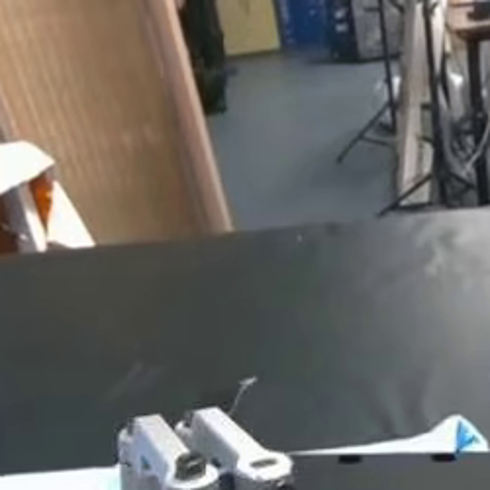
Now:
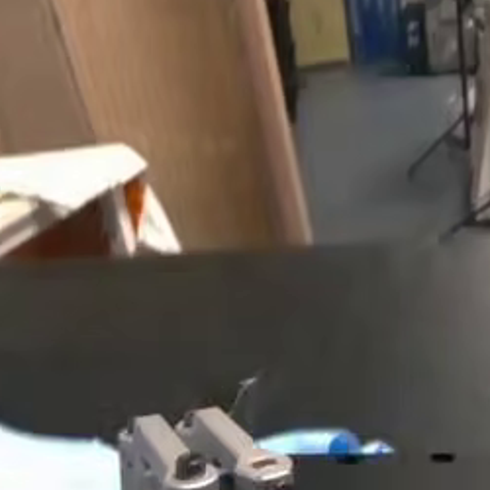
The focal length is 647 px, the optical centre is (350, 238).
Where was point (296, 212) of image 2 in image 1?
[216, 204]
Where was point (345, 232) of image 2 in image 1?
[274, 222]
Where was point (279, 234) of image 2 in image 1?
[200, 223]
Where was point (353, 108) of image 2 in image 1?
[282, 97]
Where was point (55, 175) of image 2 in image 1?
out of view
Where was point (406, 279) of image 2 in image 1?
[289, 266]
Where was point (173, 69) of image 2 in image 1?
[83, 61]
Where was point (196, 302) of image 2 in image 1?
[81, 299]
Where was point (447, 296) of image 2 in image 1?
[326, 282]
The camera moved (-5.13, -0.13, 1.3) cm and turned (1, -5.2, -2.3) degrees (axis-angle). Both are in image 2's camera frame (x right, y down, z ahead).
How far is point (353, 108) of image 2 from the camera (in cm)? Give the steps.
Same point in image 1: (282, 97)
Lens distortion: small
Corrected for the turn = (282, 97) rotated by (-1, 5.2, 2.3) degrees = (347, 108)
Shift in x = 347 - 353 = -6 px, too small to triangulate
Depth ≈ 517.2 cm
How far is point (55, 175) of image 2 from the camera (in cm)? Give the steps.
Same point in image 1: out of view, so can't triangulate
Depth ≈ 114.7 cm
